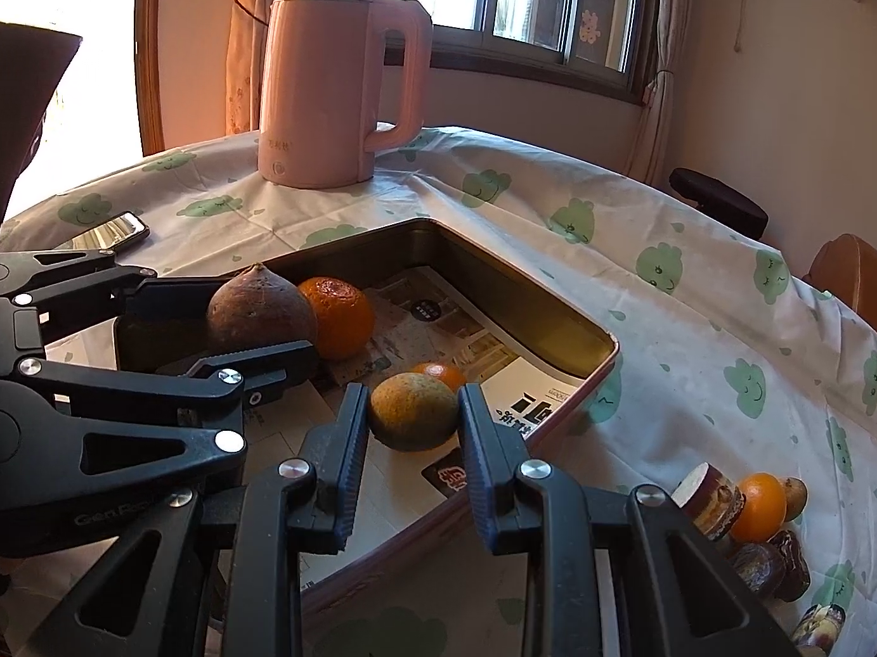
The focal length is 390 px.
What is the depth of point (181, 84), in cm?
78.6
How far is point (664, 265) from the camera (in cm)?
29.0
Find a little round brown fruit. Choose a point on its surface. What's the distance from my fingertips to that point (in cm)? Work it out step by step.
Where the fingertips would meet: pixel (412, 400), depth ~ 12.9 cm
Little round brown fruit: pixel (413, 412), depth ~ 10.4 cm
Ahead = object depth - fingertip depth = 10.4 - 12.9 = -2.5 cm
Right of the fingertips ~ 0.0 cm
Down from the fingertips ~ -0.3 cm
Distance = sqrt(ahead**2 + right**2 + down**2) = sqrt((-2.5)**2 + 0.0**2 + (-0.3)**2) = 2.5 cm
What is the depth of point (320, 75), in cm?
33.2
